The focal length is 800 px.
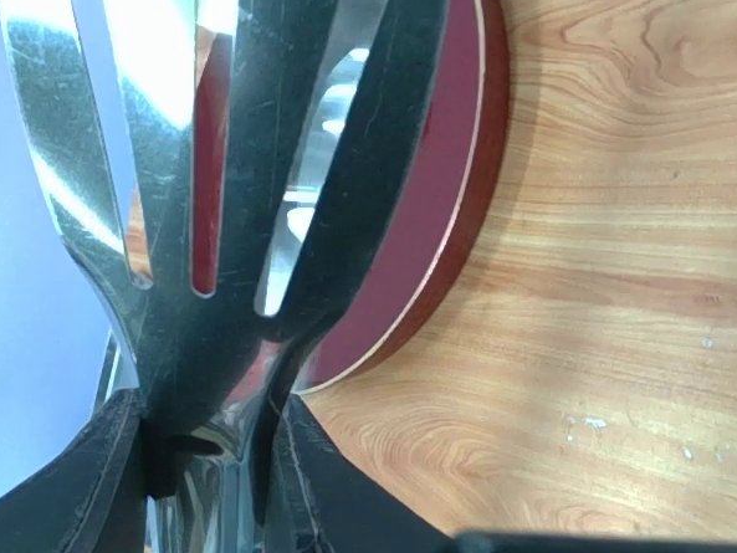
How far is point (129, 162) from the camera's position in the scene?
10.3 cm

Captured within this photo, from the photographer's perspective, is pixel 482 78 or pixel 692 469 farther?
pixel 482 78

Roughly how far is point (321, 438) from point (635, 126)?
27.3cm

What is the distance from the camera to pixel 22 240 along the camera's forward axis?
2.425ft

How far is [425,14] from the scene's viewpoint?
3.90 inches

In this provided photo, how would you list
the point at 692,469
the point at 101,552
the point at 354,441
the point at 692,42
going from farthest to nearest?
the point at 354,441, the point at 692,42, the point at 692,469, the point at 101,552

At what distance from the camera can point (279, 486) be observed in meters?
0.10

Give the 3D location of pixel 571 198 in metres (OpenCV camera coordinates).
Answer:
(0.083, -0.033, 0.370)

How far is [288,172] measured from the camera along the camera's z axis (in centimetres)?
10.4

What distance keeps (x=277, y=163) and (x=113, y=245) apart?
0.03 metres

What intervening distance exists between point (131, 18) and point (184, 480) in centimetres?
7.0

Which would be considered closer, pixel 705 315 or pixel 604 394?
pixel 705 315

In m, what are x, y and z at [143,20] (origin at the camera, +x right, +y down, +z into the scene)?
(-0.028, -0.031, 0.096)

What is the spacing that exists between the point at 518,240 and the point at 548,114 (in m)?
0.06

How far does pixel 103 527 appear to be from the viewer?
0.08m

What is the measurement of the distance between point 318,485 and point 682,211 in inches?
10.56

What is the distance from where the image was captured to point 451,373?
16.06 inches

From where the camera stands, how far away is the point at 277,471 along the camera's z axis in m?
0.10

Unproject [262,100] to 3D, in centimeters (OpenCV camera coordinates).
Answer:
(-1.3, -2.2, 9.9)

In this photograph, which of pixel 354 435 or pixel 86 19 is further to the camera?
pixel 354 435

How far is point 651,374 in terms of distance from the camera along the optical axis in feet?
1.08

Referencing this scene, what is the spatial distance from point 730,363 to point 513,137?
14.2 cm

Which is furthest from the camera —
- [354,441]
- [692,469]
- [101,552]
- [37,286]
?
[37,286]
